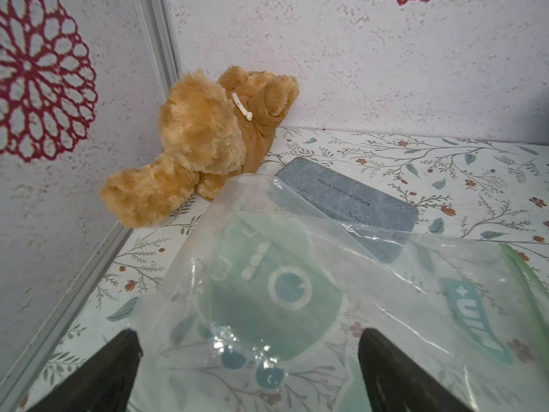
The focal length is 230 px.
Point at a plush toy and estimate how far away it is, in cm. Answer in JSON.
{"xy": [220, 120], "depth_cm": 17.5}
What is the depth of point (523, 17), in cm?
31.9
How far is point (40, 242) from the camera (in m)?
0.266
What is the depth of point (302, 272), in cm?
24.6
